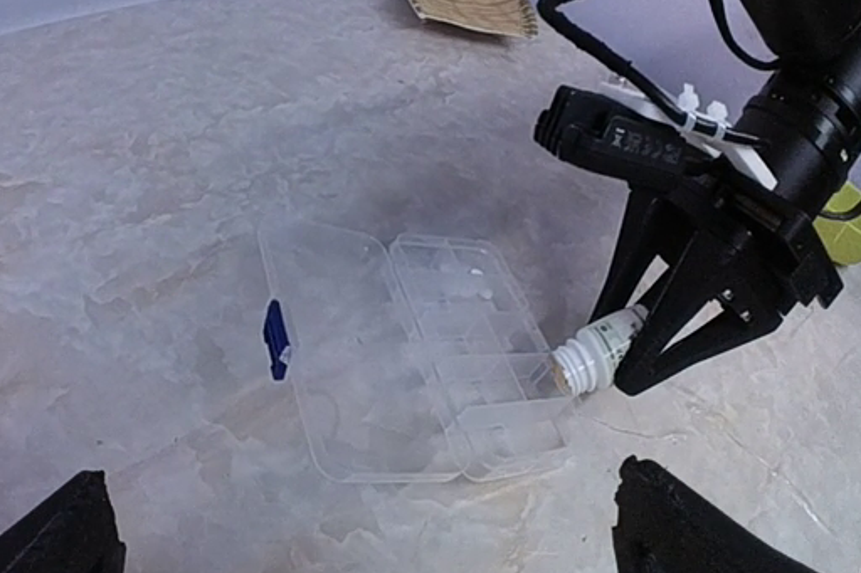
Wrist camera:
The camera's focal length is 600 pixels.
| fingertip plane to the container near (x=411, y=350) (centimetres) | 16 |
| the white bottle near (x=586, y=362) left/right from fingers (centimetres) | right 10 |
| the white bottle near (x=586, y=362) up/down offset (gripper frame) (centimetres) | down 7 |
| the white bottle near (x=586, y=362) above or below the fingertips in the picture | above |
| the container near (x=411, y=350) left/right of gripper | right |
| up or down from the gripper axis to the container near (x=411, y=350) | down |
